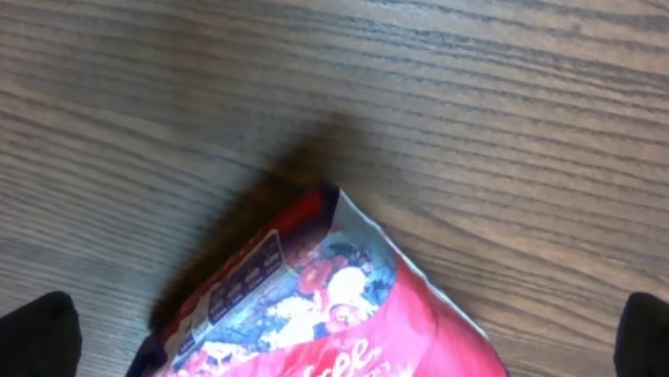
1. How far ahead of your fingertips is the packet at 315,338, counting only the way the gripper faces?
That'd be 2.8 inches.
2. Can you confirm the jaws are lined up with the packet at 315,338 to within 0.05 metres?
no
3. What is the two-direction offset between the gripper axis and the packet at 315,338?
You'd move 0.3 inches to the left and 3.2 inches down.
